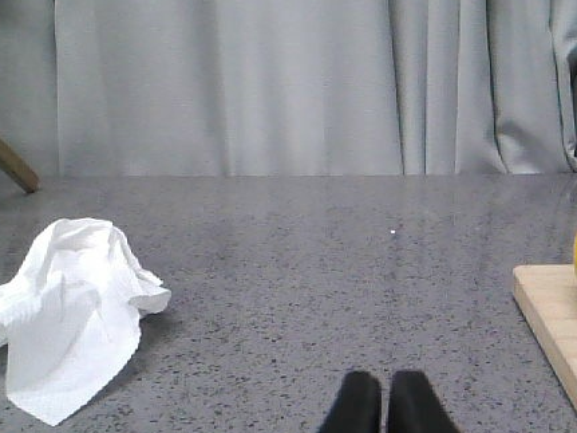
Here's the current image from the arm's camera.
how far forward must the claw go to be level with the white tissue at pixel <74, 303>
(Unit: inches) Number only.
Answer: 8.8
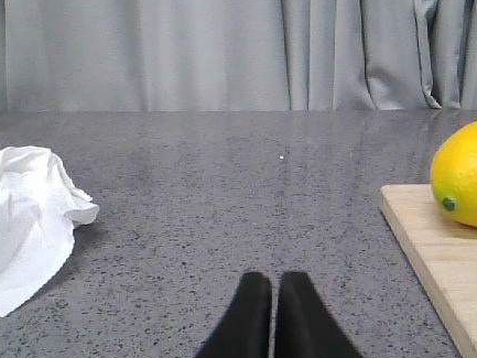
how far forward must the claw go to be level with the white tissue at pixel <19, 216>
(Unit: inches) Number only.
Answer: 8.8
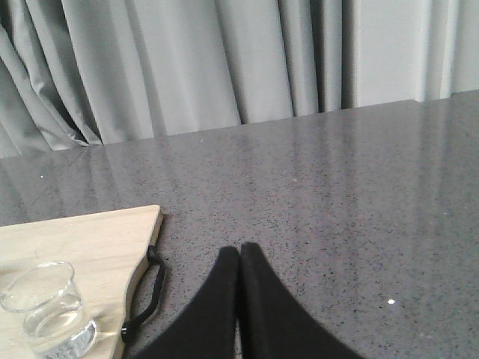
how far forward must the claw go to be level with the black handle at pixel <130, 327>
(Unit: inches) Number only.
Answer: 5.4
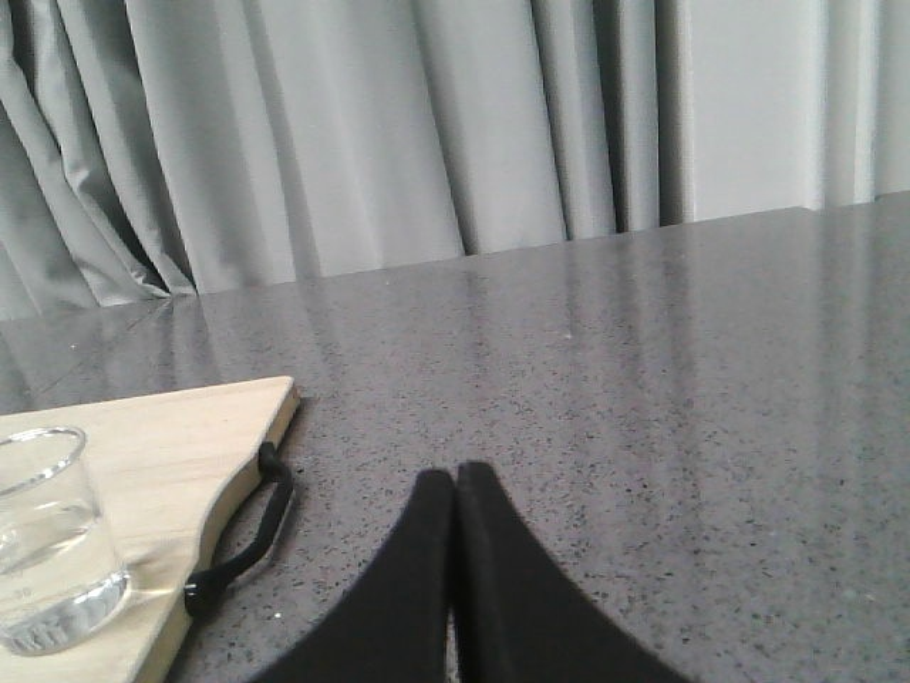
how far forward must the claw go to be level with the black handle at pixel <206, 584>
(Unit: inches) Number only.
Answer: 4.5
